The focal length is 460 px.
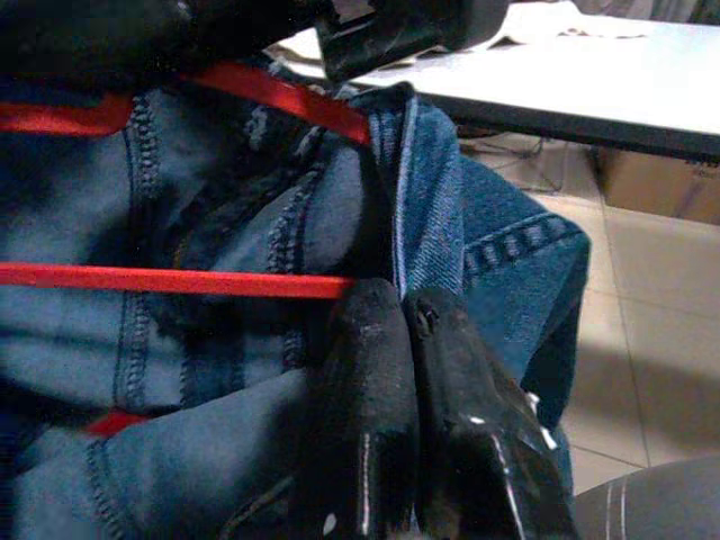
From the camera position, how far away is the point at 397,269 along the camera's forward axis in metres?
0.106

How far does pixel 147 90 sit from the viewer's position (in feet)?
0.420

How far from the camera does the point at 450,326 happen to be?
0.076 meters

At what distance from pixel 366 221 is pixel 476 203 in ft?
0.102

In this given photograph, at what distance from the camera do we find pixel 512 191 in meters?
0.129

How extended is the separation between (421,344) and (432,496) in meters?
0.022

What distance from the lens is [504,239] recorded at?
0.124 metres

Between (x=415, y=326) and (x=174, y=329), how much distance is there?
9.8 centimetres

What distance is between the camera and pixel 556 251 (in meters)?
0.123

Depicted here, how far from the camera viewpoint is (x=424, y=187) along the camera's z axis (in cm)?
11.4

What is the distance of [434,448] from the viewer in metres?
0.060

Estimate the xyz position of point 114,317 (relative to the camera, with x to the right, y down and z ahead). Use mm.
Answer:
(-82, 16, 150)

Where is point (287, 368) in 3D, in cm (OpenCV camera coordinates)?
(-2.2, 2.8, 13.0)

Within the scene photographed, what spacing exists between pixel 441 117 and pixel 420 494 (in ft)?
0.304

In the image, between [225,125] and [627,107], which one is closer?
[225,125]

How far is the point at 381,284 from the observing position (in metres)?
0.096

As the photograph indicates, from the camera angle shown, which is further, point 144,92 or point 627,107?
point 627,107

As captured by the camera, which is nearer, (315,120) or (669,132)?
(315,120)

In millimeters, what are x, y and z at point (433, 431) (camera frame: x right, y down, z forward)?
(9, 21, 60)

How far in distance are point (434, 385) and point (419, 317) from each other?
20 millimetres
